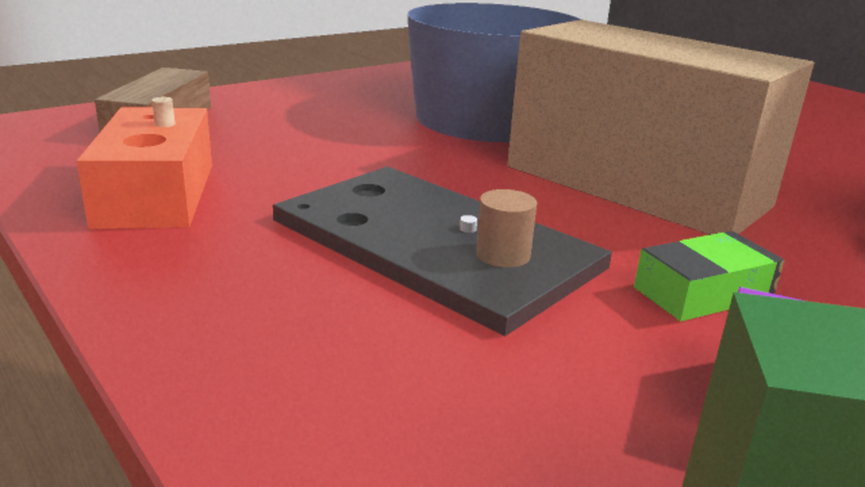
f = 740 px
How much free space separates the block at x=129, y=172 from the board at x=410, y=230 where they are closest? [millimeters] 47 mm
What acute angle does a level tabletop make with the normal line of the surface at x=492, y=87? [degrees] 7°
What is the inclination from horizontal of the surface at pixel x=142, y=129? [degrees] 2°
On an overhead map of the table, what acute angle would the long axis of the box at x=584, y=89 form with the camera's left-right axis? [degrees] 42°
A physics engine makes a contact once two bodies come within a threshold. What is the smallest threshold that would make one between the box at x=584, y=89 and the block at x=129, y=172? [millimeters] 208 mm
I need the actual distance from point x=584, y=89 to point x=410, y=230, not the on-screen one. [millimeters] 157 mm
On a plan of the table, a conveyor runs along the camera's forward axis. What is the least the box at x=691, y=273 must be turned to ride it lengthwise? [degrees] 64°
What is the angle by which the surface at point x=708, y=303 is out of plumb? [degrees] 0°
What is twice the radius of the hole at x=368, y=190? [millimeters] 21 mm
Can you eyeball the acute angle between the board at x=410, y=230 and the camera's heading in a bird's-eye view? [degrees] 50°
